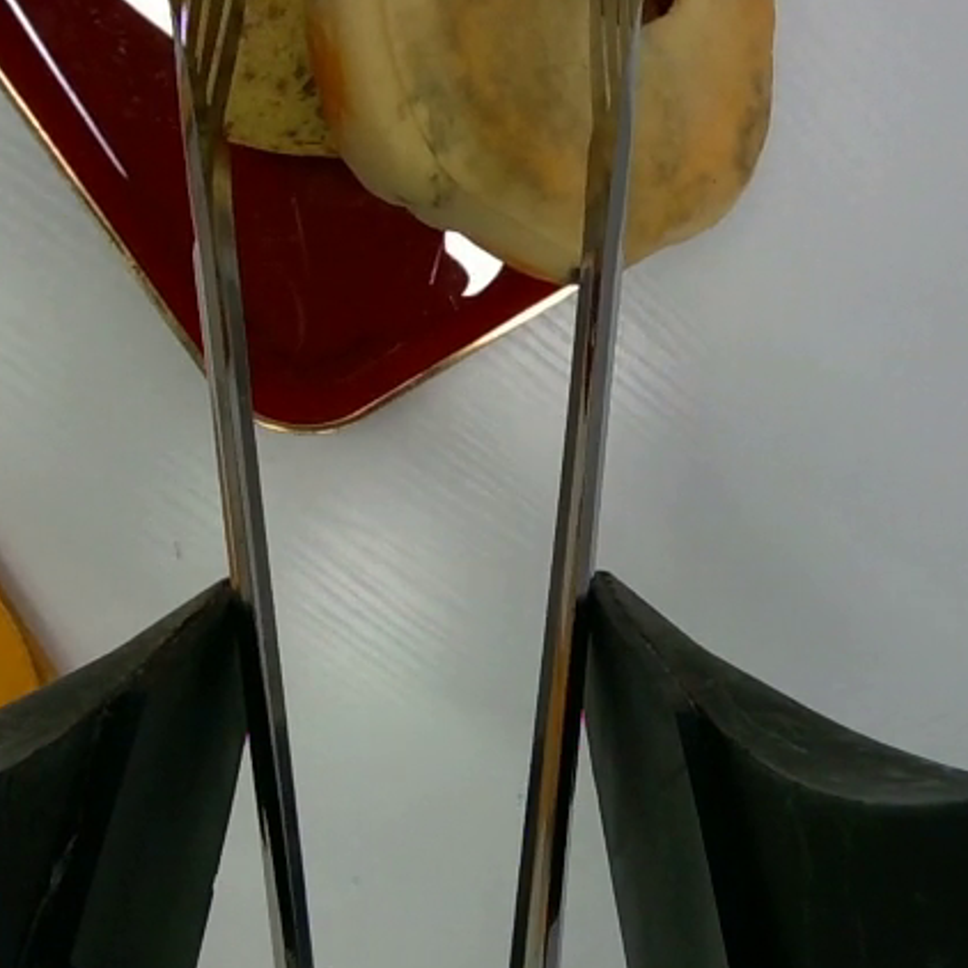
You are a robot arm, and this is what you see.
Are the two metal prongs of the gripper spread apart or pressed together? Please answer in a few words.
Spread apart
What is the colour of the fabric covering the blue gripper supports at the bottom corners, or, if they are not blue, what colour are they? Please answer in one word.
Black
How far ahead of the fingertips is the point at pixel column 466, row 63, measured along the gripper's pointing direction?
0.084 metres
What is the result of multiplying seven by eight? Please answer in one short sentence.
Seven multiplied by eight is fifty-six.
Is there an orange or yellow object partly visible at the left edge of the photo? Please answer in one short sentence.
Yes, part of an orange-yellow object is visible at the left edge.
